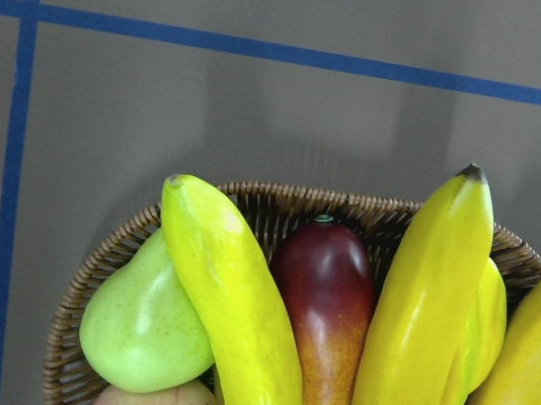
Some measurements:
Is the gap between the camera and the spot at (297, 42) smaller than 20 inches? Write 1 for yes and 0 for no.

1

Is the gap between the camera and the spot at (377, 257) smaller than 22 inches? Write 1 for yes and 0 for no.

1

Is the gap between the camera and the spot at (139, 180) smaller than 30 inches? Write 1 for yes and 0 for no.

1

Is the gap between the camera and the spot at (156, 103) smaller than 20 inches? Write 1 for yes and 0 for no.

1

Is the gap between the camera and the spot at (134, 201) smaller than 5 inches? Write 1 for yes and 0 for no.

0

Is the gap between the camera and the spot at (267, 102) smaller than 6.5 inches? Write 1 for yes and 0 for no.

0

